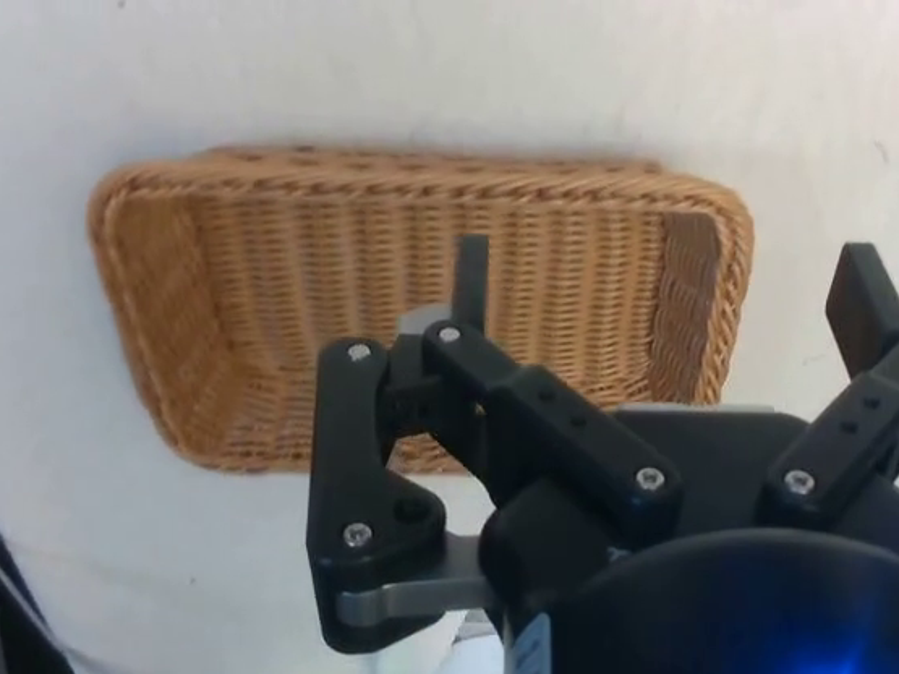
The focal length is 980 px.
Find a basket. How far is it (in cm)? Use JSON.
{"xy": [208, 324], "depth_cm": 52.3}
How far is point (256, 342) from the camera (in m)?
0.538
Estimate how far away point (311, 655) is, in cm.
75.4
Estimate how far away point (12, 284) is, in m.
0.529
